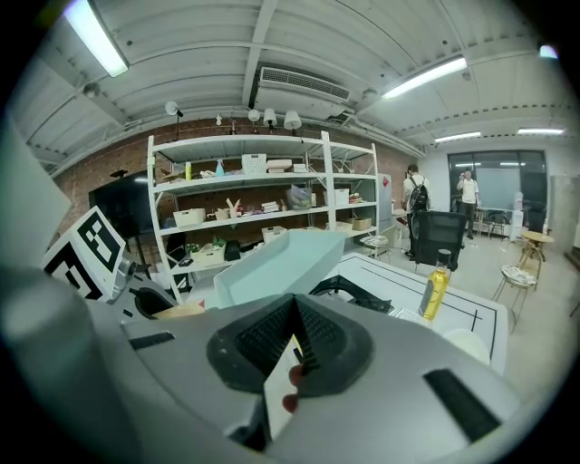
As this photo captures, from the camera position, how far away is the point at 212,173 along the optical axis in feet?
4.118

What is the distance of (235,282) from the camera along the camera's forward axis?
25.8 cm

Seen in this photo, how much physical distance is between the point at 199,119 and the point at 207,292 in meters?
2.544

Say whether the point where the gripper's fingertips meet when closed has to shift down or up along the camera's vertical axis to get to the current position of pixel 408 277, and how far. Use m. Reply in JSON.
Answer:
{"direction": "down", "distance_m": 0.161}

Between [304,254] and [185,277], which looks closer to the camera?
[304,254]

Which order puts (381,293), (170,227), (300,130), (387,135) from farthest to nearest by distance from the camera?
(387,135), (300,130), (170,227), (381,293)

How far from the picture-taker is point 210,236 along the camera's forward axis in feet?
6.048

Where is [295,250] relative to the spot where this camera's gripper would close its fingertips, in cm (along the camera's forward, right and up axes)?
(20.6, 1.4, 0.3)

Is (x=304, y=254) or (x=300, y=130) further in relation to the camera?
(x=300, y=130)

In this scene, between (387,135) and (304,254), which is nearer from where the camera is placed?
(304,254)

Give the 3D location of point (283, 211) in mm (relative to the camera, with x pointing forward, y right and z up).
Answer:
(1559, -109, 201)

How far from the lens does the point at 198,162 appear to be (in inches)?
64.22

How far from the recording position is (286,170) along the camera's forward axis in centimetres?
154.3

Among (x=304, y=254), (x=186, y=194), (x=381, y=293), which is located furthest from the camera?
(x=186, y=194)

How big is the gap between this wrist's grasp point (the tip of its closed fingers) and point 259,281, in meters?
0.159

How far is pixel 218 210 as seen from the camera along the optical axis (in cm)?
133.6

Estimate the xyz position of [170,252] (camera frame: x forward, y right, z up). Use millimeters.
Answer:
(1288, -1435, -275)

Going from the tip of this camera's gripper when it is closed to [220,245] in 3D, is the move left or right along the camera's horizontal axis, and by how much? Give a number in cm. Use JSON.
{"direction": "left", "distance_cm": 80.1}

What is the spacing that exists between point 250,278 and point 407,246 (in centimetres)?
356.2

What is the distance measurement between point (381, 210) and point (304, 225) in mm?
1449

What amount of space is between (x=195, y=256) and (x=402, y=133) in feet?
17.529

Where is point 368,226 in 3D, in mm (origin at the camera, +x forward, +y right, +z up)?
(2095, 1250, 49)

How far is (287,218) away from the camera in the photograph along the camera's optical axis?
2.245m

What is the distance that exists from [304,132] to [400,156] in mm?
3372

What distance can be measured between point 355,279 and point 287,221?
69.43 inches

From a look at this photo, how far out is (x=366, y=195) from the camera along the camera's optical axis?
233.3cm

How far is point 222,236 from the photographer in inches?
75.00
